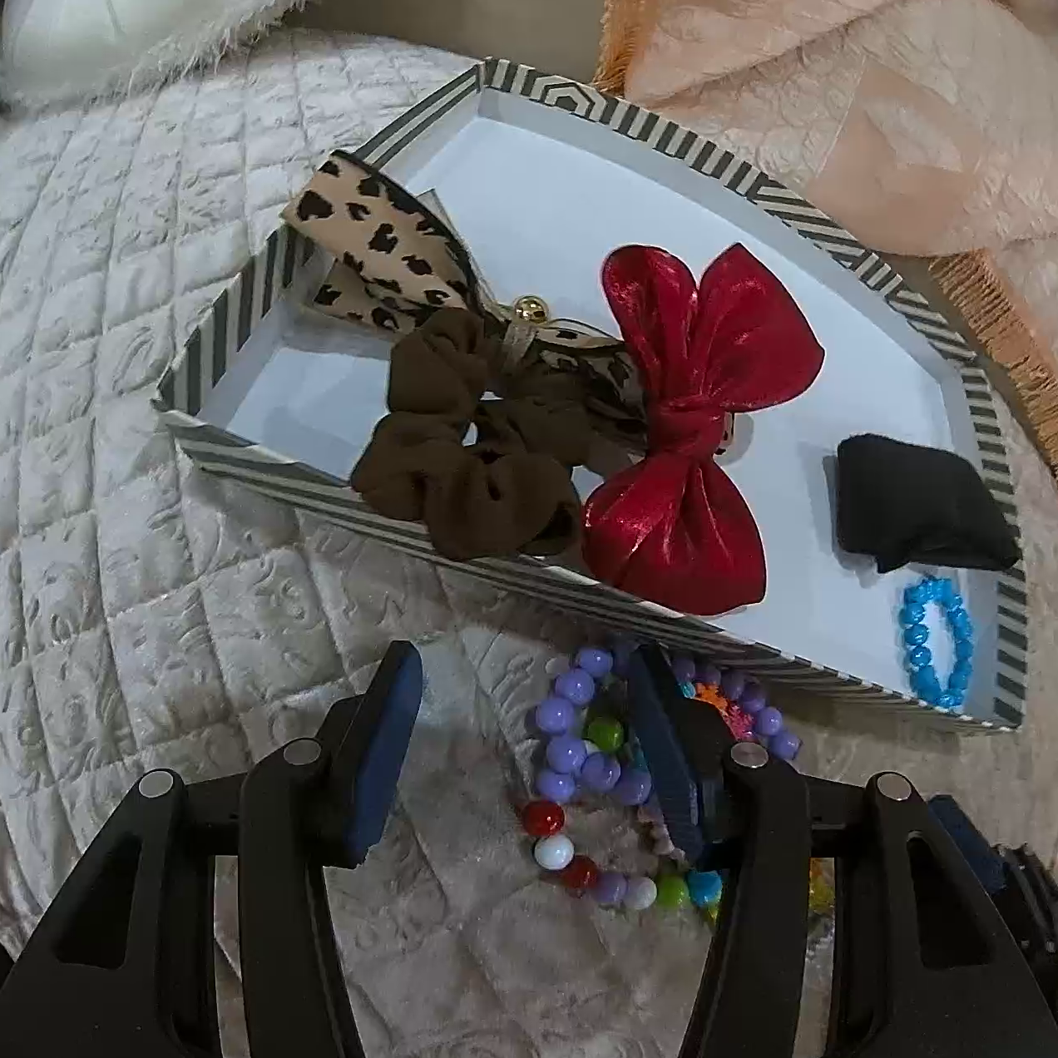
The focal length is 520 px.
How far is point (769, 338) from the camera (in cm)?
12.7
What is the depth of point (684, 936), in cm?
11.1
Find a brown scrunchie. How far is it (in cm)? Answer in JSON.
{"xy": [503, 492], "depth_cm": 8.9}
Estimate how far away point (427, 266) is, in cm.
12.1
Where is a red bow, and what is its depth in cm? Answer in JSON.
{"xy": [669, 530], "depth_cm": 11.9}
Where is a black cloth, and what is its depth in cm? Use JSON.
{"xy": [905, 504], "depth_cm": 15.2}
